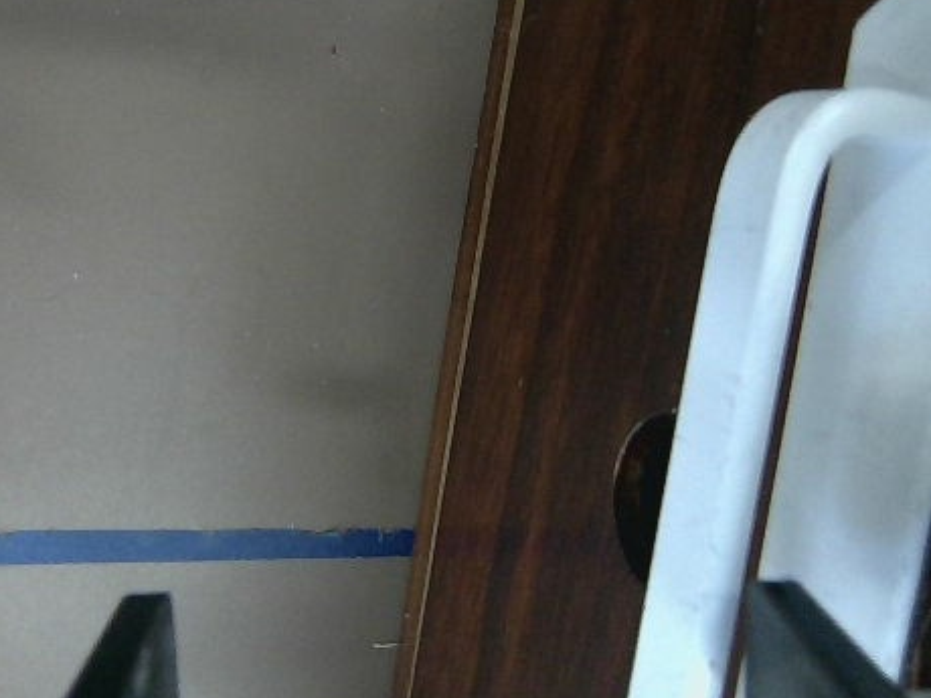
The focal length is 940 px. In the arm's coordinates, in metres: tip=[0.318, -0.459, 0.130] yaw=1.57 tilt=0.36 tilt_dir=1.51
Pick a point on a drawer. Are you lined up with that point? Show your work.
Drawer: pixel (646, 142)
Spot straight below the gripper: (270, 411)
Offset right in the picture ≈ 0.073 m
Offset up in the picture ≈ 0.078 m
Picture right, in the arm's axes = (cos(yaw), sin(yaw)) = (cos(1.57), sin(1.57)) = (0.001, 1.000)
Picture up, in the arm's axes = (-sin(yaw), cos(yaw)) = (-1.000, 0.001)
Move = offset right × picture right + offset up × picture up = 0.073 × (0.001, 1.000) + 0.078 × (-1.000, 0.001) = (-0.078, 0.073) m
Target = tip + move = (0.318, -0.459) + (-0.078, 0.073) = (0.240, -0.386) m
Length of the move = √((-0.078)² + 0.073²) = 0.107 m
Lined up (within 0.02 m)? 0.107 ≥ 0.02, so no
